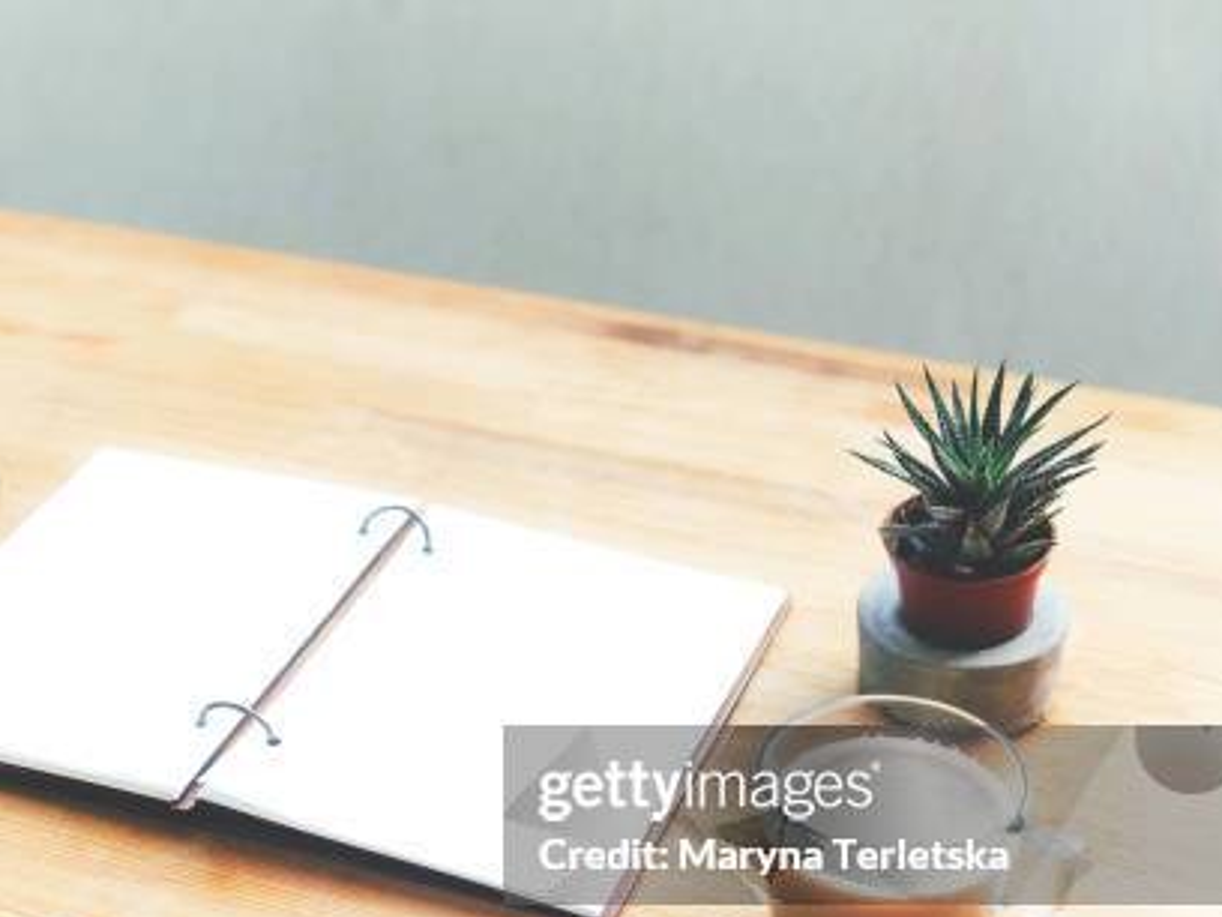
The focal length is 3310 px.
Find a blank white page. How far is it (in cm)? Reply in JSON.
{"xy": [489, 675], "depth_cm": 122.1}
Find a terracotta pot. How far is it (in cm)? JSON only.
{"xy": [965, 603], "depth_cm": 116.9}
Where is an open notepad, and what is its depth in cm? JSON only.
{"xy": [298, 657], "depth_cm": 123.4}
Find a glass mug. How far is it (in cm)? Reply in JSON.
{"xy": [870, 846], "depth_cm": 107.4}
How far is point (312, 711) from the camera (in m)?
1.206
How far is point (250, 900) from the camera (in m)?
1.138
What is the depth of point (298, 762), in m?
1.179
